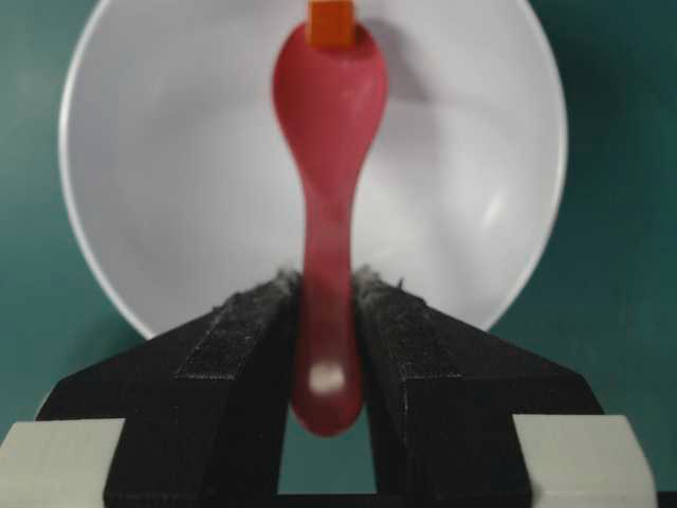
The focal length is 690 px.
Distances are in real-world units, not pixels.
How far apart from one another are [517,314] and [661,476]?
0.08 metres

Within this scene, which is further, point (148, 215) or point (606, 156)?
point (606, 156)

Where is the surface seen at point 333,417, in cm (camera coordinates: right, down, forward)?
(0.0, 3.4, 15.3)

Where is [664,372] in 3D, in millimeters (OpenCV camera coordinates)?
(128, 42, 266)

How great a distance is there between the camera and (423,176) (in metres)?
0.26

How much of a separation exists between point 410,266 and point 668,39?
0.428 feet

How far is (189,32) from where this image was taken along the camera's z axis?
231 mm

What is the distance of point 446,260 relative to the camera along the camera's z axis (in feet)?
0.78

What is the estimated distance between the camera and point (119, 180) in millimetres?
227

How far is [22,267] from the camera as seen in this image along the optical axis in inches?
11.46

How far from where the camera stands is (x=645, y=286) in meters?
0.27

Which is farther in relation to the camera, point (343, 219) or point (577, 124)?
point (577, 124)

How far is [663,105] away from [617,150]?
24 mm

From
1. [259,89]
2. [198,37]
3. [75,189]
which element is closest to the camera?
[75,189]

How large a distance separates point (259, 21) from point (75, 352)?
0.16 m

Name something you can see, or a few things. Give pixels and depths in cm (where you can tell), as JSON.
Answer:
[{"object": "bowl", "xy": [139, 212], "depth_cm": 23.4}, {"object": "spoon", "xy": [325, 139]}, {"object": "red block", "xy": [331, 22]}]

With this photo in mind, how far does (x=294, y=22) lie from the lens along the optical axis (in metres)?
0.25

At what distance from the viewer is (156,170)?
241mm
